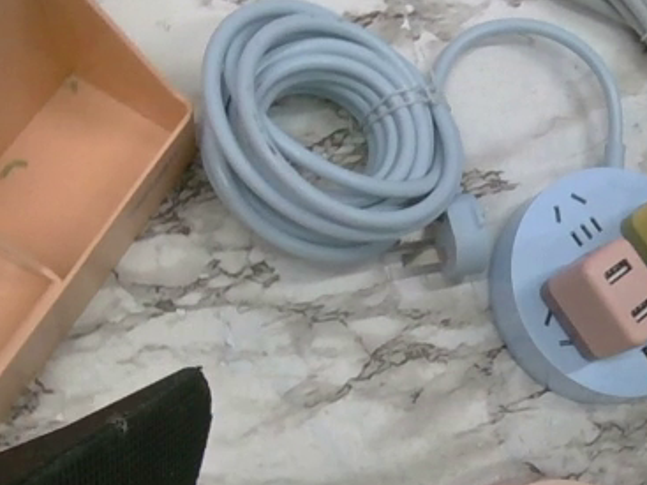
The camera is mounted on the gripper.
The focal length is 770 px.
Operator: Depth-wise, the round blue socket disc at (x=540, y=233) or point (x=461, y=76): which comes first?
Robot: The round blue socket disc at (x=540, y=233)
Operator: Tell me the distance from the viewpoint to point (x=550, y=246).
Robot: 32.9 cm
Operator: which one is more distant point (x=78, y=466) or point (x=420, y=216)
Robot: Point (x=420, y=216)
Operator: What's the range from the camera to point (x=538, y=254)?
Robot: 32.7 cm
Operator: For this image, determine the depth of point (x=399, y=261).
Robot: 34.9 cm
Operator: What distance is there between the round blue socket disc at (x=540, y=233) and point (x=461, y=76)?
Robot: 9.7 cm
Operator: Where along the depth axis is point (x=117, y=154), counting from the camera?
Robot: 34.3 cm
